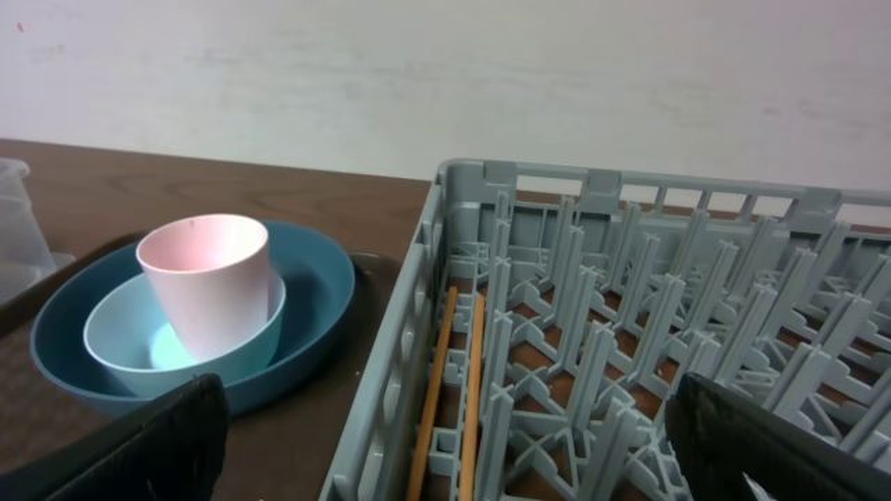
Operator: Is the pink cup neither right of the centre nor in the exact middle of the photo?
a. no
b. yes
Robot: b. yes
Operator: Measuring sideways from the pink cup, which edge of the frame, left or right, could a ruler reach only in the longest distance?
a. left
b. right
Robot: b. right
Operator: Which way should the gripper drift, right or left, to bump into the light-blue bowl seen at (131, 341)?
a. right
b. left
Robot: b. left
